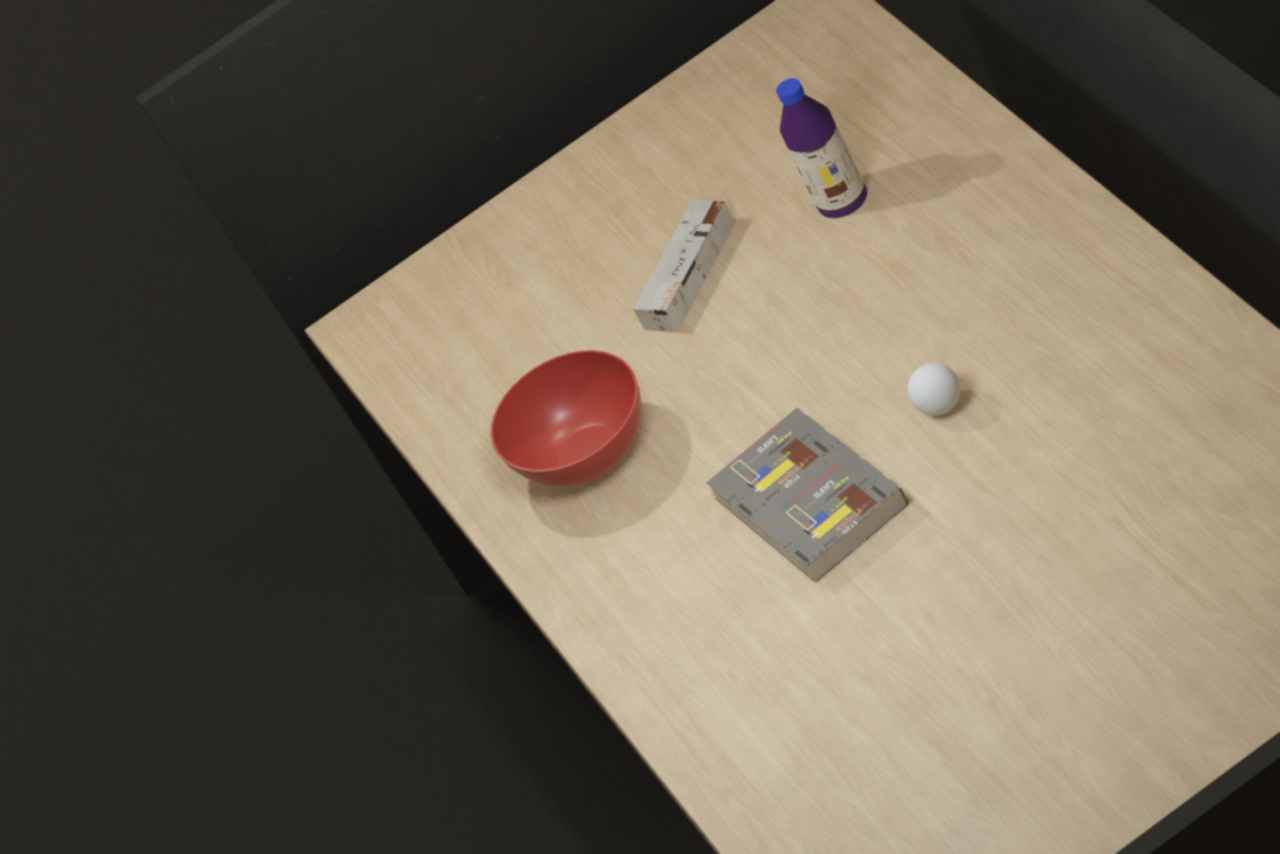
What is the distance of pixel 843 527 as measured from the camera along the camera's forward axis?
3.598m

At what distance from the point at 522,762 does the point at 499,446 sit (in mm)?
720

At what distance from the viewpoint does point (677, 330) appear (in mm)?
3944

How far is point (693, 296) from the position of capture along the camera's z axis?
3.967 meters

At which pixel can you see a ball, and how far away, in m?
(934, 389), 3.655 m

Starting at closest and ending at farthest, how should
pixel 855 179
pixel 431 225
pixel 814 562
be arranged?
pixel 814 562, pixel 855 179, pixel 431 225

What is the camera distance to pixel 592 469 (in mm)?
3773

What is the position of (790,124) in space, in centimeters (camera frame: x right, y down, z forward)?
(17.2, -34.5, 388.1)

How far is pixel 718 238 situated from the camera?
4004mm

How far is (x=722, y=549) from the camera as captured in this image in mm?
3686

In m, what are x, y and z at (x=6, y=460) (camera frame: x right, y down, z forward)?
(-0.979, 0.052, 5.260)

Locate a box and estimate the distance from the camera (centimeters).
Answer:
(684, 266), 395.9 centimeters

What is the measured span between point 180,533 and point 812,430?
5.078ft

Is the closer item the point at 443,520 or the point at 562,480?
the point at 562,480

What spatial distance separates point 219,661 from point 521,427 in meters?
1.052

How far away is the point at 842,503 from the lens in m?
3.622

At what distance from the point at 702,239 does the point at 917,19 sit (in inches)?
49.54

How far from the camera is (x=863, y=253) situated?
3913 mm

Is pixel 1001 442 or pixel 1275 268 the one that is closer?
pixel 1001 442
